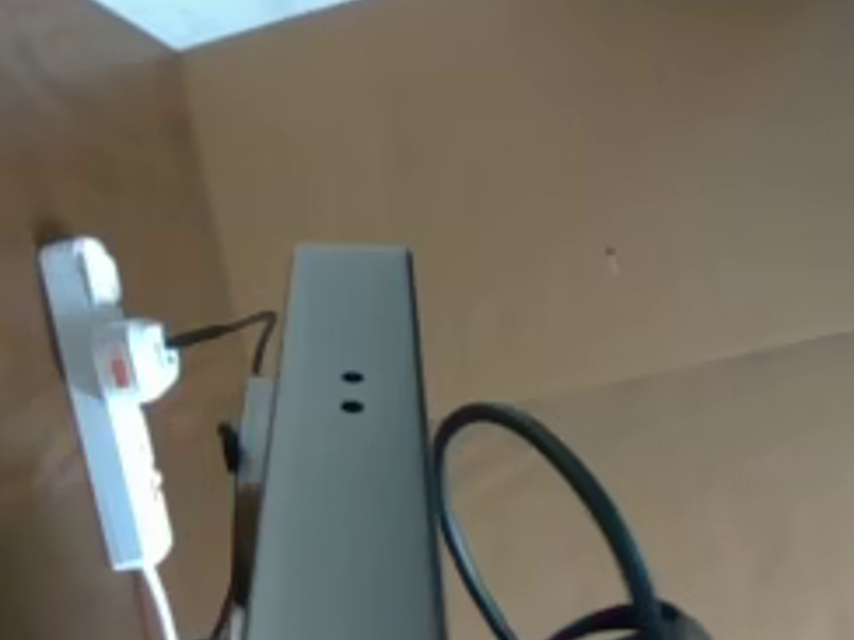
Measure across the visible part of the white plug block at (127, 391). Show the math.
True size ≈ 20.6 cm
Endpoints: (89, 238), (167, 550)
Apparent size = √((167 − 89)² + (550 − 238)²) = 322 px
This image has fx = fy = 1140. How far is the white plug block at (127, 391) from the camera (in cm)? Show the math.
Depth = focal length × true size ÷ apparent size = 1140 × 20.6 ÷ 322 = 72.9 cm
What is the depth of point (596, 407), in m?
1.055
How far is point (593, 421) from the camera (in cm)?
105.6
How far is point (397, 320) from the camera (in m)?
0.115
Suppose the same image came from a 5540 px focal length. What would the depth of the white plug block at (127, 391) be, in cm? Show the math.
Depth = focal length × true size ÷ apparent size = 5540 × 20.6 ÷ 322 = 354.4 cm
